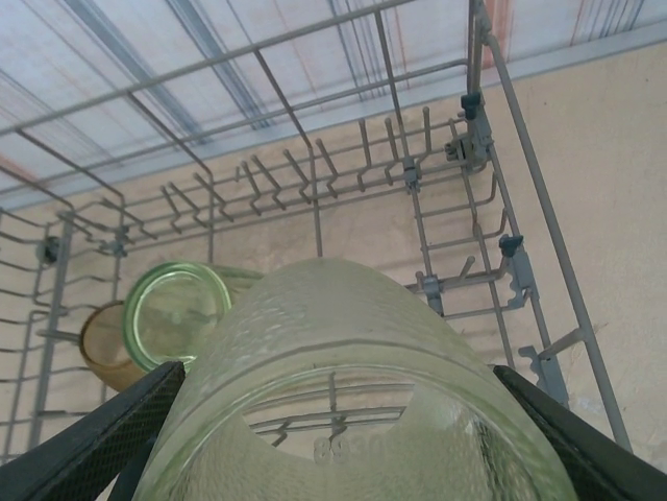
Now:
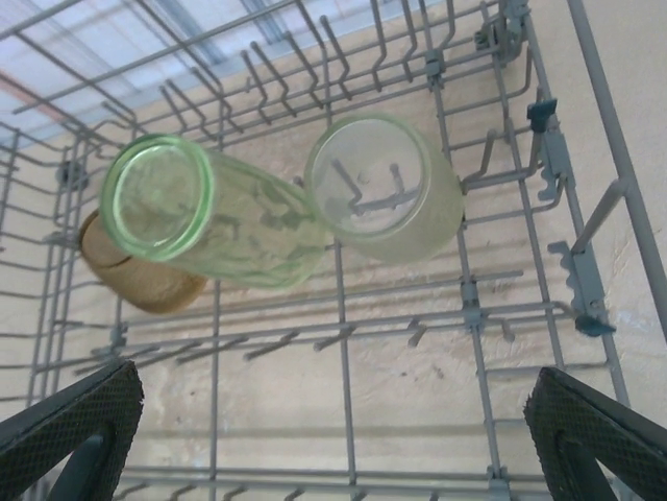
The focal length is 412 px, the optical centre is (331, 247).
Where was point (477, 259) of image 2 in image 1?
hidden
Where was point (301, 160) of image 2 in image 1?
[287, 245]
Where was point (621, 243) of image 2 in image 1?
hidden
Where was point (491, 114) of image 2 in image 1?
[461, 213]
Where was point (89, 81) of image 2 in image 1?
[82, 169]
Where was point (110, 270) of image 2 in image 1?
[111, 371]
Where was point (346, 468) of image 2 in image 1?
out of view
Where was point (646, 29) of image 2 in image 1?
[582, 150]
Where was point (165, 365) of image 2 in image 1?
hidden
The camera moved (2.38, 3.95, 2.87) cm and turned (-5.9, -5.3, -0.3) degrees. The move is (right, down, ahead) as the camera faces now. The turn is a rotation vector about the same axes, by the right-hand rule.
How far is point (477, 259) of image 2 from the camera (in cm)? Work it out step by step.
Match in image 1: hidden, so can't triangulate
Depth ≈ 30.4 cm
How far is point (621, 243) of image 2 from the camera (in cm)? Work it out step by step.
Match in image 1: hidden, so can't triangulate
Depth ≈ 27.2 cm
